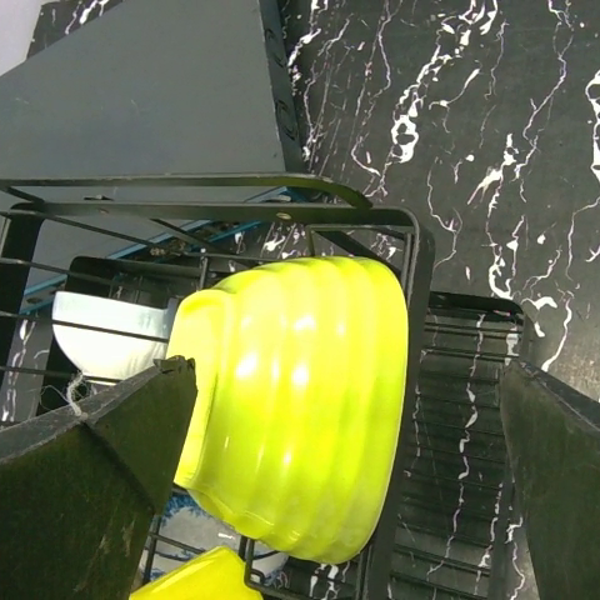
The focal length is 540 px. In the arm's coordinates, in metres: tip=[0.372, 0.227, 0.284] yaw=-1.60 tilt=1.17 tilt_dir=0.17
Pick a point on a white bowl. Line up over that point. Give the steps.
White bowl: pixel (108, 355)
Spot straight below the gripper: (343, 369)
Error right in the image ≈ -0.281 m
Error up in the image ≈ 0.047 m
Image right, in the arm's axes = (cos(yaw), sin(yaw)) = (cos(-1.60), sin(-1.60)) = (-0.029, -1.000)
Image up, in the arm's axes = (-sin(yaw), cos(yaw)) = (1.000, -0.029)
Move = error right × image right + error up × image up = -0.281 × (-0.029, -1.000) + 0.047 × (1.000, -0.029) = (0.055, 0.280) m
New position = tip + move = (0.372, 0.227) + (0.055, 0.280) = (0.427, 0.507) m
Distance to move = √(0.055² + 0.280²) = 0.285 m
Lined up before moving (within 0.02 m)? 0.285 ≥ 0.02, so no
